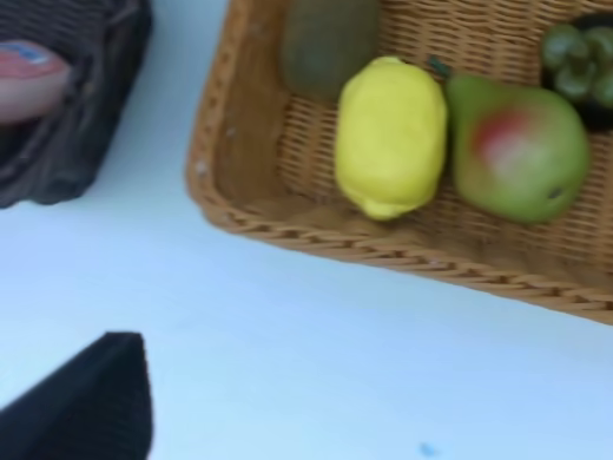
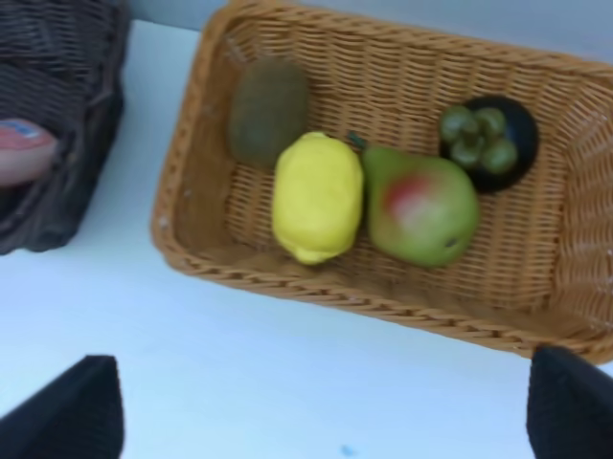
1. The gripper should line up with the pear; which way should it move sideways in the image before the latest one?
Right
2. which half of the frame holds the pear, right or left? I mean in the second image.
Right
